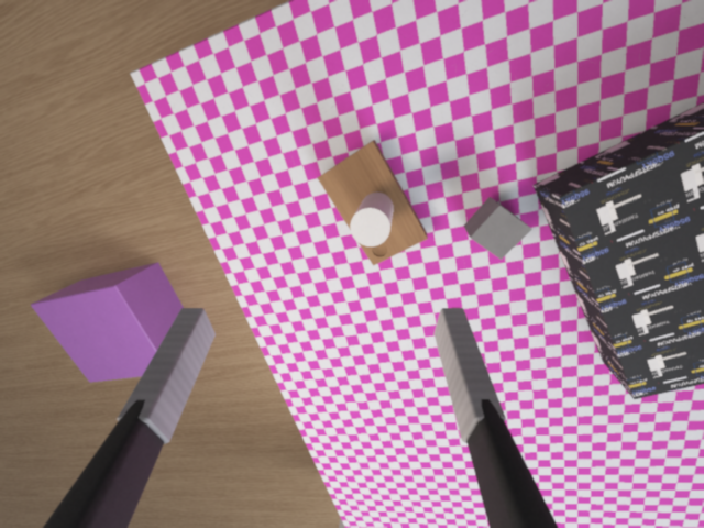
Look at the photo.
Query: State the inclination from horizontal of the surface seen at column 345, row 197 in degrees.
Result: 0
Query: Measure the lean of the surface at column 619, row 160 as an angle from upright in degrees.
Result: 0
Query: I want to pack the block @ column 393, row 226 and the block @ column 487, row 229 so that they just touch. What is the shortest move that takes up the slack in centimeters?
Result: 3.8
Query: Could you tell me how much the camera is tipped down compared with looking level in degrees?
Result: 64
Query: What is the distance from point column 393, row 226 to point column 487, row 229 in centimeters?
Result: 8.9
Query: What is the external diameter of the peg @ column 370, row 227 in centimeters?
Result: 3.3
